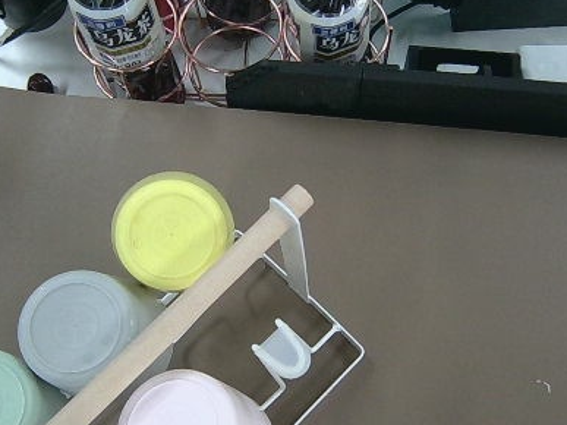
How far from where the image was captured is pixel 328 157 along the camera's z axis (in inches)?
21.01

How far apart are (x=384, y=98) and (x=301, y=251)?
19.5 cm

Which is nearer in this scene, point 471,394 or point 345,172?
point 471,394

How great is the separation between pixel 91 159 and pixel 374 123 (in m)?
0.225

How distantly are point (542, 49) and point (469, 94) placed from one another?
0.620ft

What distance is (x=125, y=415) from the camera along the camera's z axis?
31.9cm

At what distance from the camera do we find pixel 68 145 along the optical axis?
545 millimetres

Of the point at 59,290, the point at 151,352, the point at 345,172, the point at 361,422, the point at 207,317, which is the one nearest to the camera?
the point at 151,352

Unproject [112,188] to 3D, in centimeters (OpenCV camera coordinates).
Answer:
(-13.3, -1.9, 53.1)

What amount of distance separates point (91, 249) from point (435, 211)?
261mm

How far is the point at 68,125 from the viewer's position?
0.552 m

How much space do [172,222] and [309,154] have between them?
20.8cm

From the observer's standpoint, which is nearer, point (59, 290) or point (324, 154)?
point (59, 290)

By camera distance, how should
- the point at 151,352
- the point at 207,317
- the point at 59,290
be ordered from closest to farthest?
1. the point at 151,352
2. the point at 59,290
3. the point at 207,317

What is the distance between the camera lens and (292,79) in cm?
51.7

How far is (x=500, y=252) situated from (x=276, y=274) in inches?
6.56

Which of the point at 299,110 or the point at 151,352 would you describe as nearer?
the point at 151,352

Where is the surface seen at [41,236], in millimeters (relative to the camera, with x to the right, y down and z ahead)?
(-183, 18, 518)

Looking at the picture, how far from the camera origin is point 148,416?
31.5cm

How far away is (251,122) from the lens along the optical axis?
0.547m

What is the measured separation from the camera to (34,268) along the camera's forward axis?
50.9 cm

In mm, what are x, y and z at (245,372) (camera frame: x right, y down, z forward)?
(-27, 113, 479)

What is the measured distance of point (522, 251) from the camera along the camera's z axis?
0.500 meters
